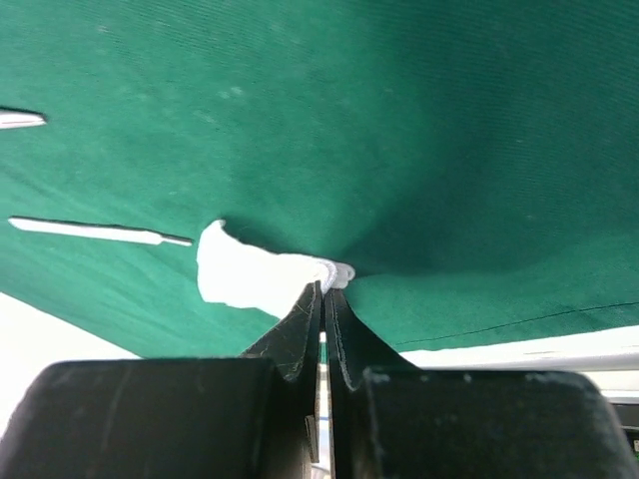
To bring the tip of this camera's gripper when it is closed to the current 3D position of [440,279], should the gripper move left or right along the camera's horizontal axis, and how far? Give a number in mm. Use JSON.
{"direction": "right", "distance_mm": 38}

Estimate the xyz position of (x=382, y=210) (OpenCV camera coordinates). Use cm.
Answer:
(1.5, -1.0, 10.9)

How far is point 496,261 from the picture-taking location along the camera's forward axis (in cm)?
11.1

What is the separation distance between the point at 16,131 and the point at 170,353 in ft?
0.883

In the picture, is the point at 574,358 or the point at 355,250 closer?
the point at 355,250

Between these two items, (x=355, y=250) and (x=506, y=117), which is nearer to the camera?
(x=506, y=117)

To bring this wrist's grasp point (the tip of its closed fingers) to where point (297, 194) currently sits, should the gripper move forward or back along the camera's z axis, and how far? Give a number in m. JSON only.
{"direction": "back", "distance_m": 0.034}

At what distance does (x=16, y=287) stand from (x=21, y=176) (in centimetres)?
24.8

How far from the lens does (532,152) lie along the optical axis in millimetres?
80

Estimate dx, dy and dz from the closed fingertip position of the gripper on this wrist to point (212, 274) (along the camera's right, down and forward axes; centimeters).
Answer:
(-4.7, -0.6, 1.6)

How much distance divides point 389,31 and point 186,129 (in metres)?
0.063

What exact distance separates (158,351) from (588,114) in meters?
0.391

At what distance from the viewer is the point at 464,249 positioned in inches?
4.40

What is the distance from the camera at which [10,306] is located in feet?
1.458

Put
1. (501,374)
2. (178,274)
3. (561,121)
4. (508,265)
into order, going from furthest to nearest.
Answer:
(178,274) > (508,265) > (561,121) > (501,374)

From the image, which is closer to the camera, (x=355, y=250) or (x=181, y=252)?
(x=355, y=250)

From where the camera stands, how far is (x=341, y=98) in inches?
3.30

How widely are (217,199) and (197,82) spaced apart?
4.5cm

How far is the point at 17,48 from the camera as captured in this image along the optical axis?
102 millimetres

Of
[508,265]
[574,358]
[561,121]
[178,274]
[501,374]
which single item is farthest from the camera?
[178,274]

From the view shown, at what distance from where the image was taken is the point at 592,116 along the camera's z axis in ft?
0.230

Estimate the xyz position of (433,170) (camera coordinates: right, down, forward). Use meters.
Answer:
(0.025, -0.018, 0.092)

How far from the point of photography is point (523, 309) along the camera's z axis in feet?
0.417

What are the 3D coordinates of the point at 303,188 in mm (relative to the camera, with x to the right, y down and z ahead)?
(-7, -16, 112)

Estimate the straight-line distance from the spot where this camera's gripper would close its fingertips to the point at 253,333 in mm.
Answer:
100

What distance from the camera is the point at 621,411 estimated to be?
17.2cm

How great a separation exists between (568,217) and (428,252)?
0.039 m
